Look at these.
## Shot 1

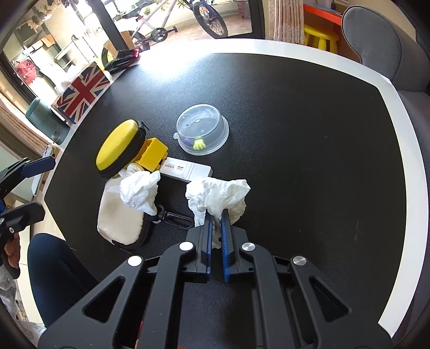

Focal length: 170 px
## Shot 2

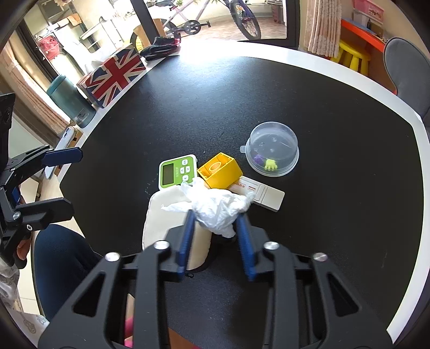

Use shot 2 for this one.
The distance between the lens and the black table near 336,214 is 131 millimeters.
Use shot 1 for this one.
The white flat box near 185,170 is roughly 21 millimeters across.
